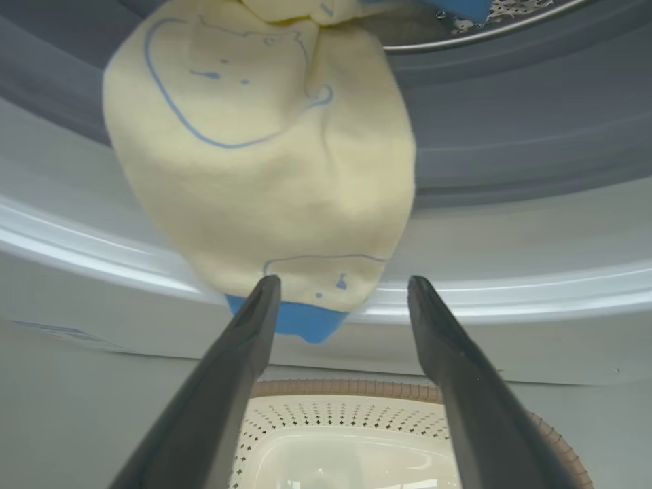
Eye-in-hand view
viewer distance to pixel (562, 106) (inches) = 4.4
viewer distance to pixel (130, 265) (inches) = 8.4
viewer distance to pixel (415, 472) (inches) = 14.2
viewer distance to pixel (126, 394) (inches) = 17.1
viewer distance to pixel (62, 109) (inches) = 5.2
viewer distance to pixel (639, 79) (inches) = 3.7
